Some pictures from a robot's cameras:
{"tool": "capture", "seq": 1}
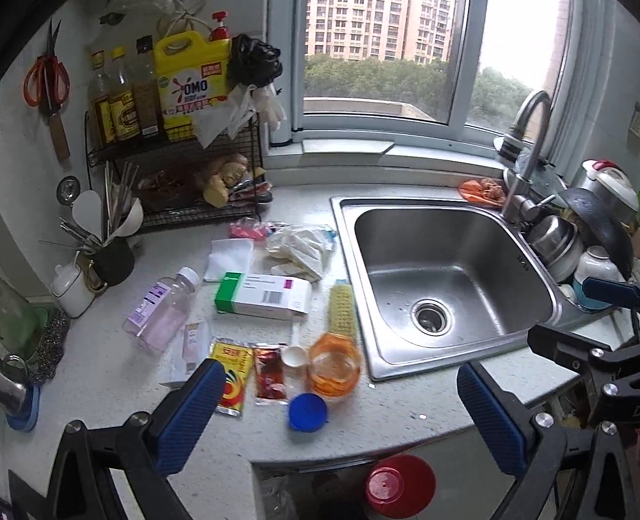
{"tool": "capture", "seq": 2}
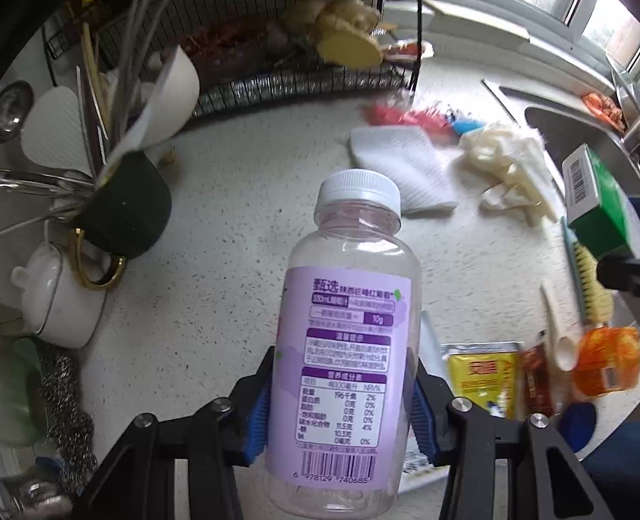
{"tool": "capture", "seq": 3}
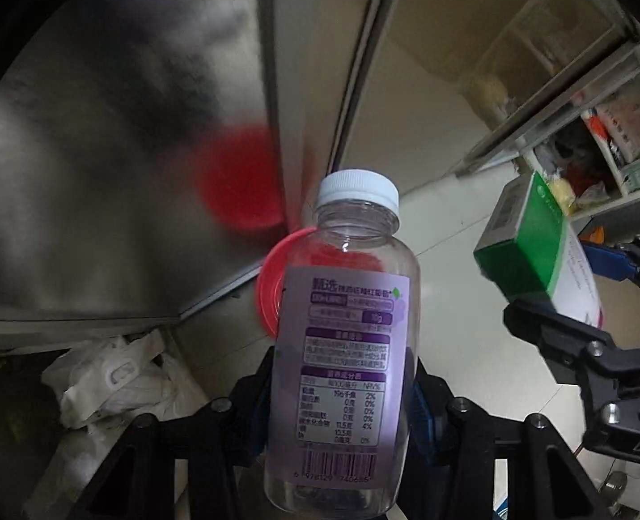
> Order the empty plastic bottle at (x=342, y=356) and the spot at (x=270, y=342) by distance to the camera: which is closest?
The empty plastic bottle at (x=342, y=356).
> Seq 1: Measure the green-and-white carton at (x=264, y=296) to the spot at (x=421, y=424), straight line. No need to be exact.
Approximately 26 centimetres.
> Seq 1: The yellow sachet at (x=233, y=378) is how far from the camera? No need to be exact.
Approximately 29 centimetres.
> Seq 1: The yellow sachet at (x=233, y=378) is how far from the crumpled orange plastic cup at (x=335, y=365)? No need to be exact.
Approximately 13 centimetres.
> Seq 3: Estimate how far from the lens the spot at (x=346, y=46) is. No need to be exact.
Approximately 14 centimetres.
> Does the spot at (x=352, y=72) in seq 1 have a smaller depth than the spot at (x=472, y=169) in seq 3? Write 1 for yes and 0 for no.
1
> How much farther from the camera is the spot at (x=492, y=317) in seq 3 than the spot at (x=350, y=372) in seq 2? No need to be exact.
57 centimetres.
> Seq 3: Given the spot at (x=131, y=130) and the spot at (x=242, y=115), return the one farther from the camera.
The spot at (x=242, y=115).
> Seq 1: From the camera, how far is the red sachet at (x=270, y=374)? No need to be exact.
Approximately 30 centimetres.
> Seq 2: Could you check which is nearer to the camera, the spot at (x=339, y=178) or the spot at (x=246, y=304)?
The spot at (x=339, y=178).
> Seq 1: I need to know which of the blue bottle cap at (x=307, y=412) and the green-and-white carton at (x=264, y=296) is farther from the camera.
The green-and-white carton.
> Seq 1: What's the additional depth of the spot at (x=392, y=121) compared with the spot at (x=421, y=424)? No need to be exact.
Approximately 37 centimetres.
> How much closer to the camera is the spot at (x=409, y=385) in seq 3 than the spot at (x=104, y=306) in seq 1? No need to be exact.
28 centimetres.
